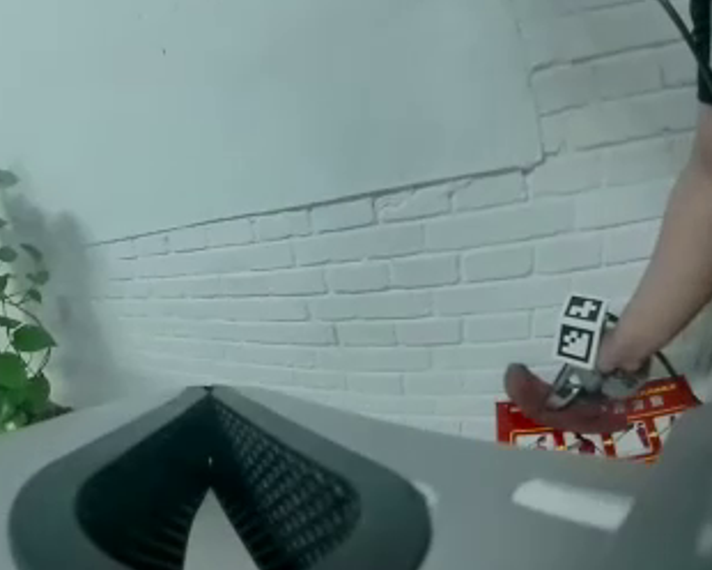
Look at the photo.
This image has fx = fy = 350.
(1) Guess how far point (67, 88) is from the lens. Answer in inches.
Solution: 21.6 inches
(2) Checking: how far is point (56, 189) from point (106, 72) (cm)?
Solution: 42.3 centimetres
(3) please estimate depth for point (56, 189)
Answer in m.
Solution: 0.705 metres
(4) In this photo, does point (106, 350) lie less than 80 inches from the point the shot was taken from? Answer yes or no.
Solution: yes
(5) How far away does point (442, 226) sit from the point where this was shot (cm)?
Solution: 59.2 centimetres
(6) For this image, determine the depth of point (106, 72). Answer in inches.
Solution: 20.6 inches
